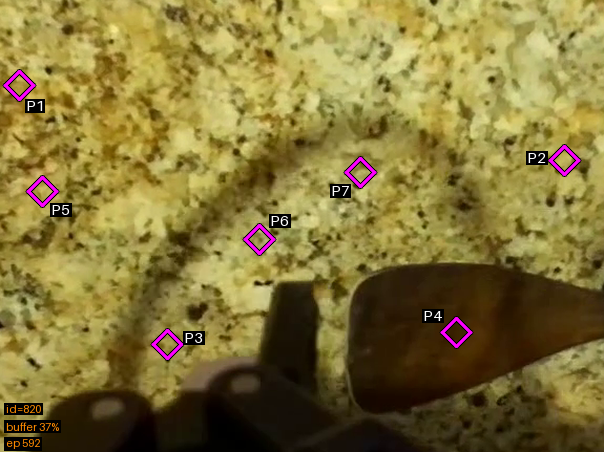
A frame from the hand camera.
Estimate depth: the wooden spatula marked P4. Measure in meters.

It's roughly 0.35 metres from the lens.

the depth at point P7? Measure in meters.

Maybe 0.35 metres.

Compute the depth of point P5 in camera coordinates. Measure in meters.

It's about 0.35 metres away.

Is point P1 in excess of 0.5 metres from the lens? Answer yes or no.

no

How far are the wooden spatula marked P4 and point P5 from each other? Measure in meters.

Somewhere around 0.20 metres.

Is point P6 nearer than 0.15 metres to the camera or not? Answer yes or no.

no

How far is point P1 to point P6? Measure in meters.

0.12 metres

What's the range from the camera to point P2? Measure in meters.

The camera is 0.35 metres from point P2.

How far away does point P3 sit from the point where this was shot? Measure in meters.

Estimated at 0.38 metres.

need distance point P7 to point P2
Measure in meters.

0.09 metres

